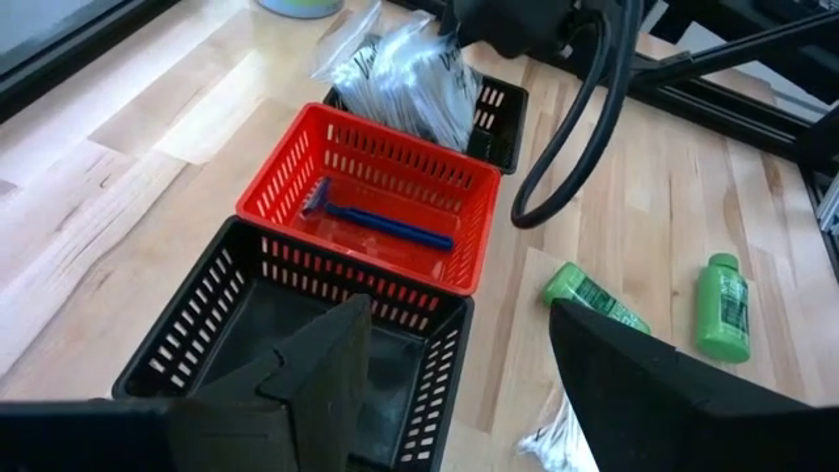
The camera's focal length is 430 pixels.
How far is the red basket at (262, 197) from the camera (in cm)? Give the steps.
Real size ≈ 15.2 cm
Edge pixels: (268, 158), (489, 233)
Apparent size = √((489 - 268)² + (233 - 158)²) = 233 px
Depth = focal length · real size / apparent size = 430 · 15.2 / 233 = 28.1 cm
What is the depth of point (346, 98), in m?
0.321
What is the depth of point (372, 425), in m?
0.253
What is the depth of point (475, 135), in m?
0.411
